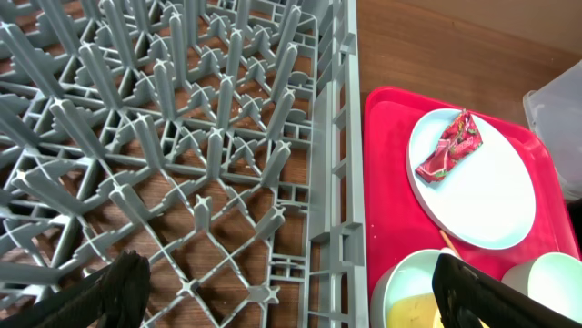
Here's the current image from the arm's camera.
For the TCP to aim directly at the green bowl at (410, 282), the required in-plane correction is 10.8 centimeters to the right and 14.2 centimeters down.
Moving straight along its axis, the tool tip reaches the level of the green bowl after 12.2 centimeters.
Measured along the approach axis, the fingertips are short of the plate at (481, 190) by 25.6 centimeters.
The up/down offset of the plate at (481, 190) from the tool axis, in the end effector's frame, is 12.5 centimeters down.
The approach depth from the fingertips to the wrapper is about 27.4 centimeters.
